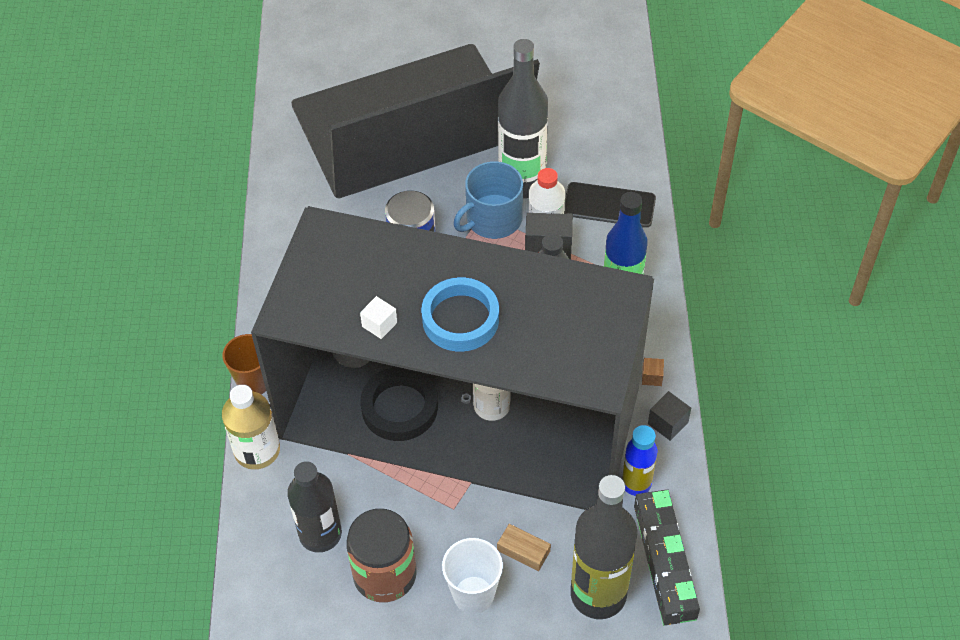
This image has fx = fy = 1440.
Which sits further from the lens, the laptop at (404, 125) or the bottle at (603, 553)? the laptop
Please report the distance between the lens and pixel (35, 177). 11.7 ft
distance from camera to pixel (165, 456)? 10.3 ft
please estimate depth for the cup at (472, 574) 6.4 ft
